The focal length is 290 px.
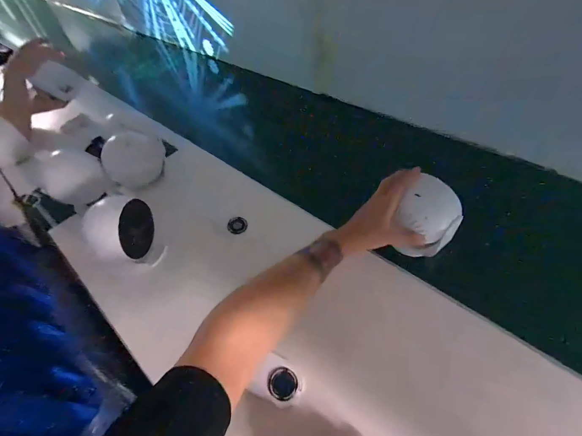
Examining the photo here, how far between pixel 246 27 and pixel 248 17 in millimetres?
33

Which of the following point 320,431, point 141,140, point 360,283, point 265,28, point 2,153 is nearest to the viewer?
point 320,431

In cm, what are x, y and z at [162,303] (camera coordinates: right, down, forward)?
(-25.0, 16.6, 56.4)

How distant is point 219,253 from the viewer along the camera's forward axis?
66.8cm

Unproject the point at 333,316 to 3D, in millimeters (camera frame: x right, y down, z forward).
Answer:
(76, 177, 521)

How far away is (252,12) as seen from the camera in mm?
1058

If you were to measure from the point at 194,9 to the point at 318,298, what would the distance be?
1.250m

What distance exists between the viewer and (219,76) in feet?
4.141

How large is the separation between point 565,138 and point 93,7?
246.4cm

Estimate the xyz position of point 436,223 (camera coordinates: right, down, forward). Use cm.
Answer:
(23.4, 0.9, 46.8)

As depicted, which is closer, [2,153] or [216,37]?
[2,153]

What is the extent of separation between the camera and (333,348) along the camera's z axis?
501 mm

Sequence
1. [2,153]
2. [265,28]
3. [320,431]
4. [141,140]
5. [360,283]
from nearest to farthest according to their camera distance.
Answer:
[320,431], [360,283], [141,140], [2,153], [265,28]

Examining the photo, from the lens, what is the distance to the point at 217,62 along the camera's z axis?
1230 millimetres

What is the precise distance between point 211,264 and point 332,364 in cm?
33.0

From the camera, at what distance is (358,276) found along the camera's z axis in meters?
0.528

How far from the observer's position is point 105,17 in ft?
6.288

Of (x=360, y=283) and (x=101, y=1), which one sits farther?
(x=101, y=1)

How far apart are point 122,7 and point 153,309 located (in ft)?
6.170

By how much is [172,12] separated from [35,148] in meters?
0.833

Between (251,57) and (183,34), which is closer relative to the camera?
(251,57)

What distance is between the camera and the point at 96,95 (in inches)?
41.25

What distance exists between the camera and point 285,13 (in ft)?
3.390
